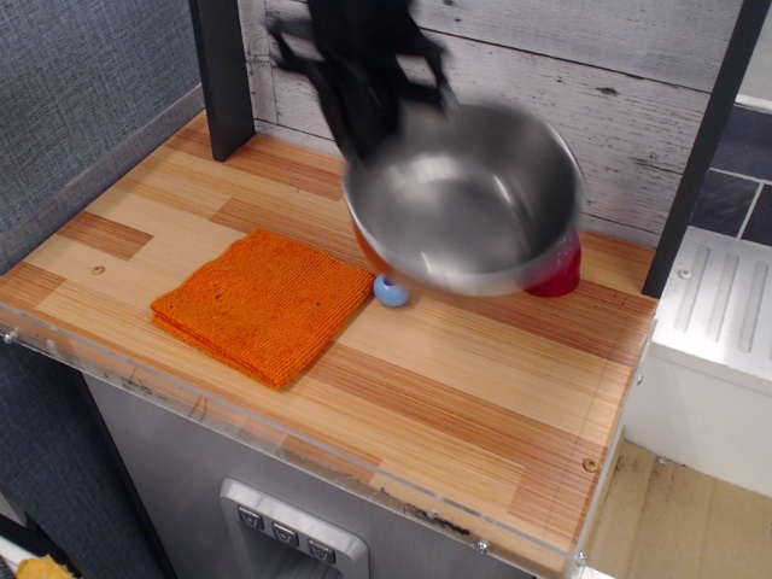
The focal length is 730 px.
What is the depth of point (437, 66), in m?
0.318
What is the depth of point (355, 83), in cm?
33.7
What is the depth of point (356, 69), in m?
0.348
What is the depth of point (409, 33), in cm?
32.7
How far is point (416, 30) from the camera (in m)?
0.327
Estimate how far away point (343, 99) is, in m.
0.359
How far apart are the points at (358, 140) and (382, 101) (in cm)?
4.1
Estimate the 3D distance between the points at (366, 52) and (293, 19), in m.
0.054
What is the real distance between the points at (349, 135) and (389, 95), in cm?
3.9
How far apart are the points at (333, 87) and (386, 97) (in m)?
0.027
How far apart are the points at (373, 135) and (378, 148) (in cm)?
0.9
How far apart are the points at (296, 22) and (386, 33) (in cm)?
5.0
